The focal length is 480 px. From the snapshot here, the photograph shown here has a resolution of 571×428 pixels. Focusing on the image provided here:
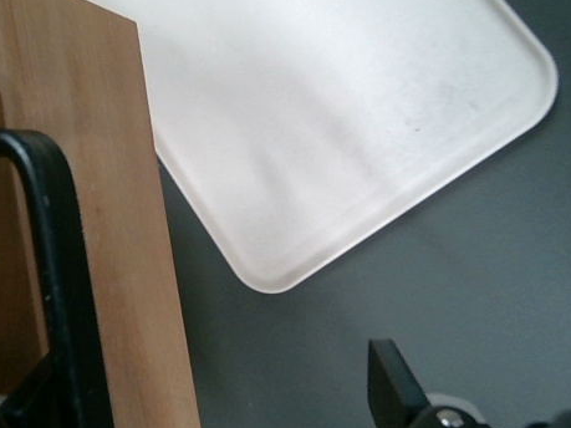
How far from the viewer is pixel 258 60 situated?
37.7 cm

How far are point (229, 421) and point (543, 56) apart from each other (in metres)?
0.380

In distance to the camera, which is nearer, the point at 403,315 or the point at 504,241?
the point at 504,241

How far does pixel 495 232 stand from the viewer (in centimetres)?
34.5

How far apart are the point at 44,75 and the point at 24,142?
0.059 metres

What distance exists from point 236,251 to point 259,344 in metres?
0.082

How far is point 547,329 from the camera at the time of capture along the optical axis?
0.344 m

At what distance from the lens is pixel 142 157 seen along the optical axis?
0.216 meters

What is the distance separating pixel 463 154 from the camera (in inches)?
13.45

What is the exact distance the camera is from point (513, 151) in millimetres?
333

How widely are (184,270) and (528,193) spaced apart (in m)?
0.279

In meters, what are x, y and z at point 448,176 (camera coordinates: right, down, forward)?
(0.115, -0.027, 0.346)

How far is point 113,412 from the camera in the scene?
0.175 m

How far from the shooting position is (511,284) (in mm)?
347

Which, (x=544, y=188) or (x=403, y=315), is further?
(x=403, y=315)

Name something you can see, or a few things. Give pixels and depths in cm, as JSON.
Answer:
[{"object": "black handle", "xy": [60, 296], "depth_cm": 11.7}]

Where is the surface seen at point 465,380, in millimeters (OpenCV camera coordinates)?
(131, 121, 366)
